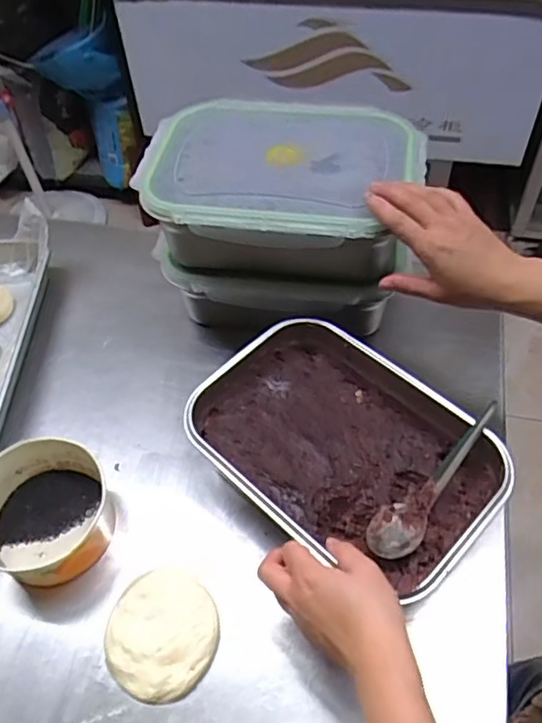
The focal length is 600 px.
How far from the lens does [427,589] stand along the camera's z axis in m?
0.475

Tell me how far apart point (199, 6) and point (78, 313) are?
1.623 m

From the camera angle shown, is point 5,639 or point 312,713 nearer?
point 312,713

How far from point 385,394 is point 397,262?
0.493ft

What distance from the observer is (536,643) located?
1.309 m

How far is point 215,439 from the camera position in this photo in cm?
60.3

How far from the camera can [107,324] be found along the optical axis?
800 millimetres

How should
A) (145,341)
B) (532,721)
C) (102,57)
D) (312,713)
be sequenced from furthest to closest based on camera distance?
(102,57) → (145,341) → (312,713) → (532,721)

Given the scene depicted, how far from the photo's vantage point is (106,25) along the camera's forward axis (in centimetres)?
207.6

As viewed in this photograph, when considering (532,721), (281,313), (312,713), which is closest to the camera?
(532,721)

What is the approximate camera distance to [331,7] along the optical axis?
1.878 m

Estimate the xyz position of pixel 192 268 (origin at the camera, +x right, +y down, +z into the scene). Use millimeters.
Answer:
(-93, -109, 706)

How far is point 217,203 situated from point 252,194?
3.8 centimetres

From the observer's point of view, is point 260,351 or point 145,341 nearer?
point 260,351

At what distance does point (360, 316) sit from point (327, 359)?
7.5 cm

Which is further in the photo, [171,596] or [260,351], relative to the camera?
[260,351]

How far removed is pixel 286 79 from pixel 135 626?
1812 mm

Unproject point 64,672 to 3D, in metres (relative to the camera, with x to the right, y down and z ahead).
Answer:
(-0.186, 0.279, 0.534)

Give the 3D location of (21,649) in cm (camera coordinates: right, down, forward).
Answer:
(-23.0, 26.6, 54.9)

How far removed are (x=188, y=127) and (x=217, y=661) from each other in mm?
570

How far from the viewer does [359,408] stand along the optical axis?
0.629m

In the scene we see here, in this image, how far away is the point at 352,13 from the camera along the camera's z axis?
6.165 ft

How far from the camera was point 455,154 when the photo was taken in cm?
183.0
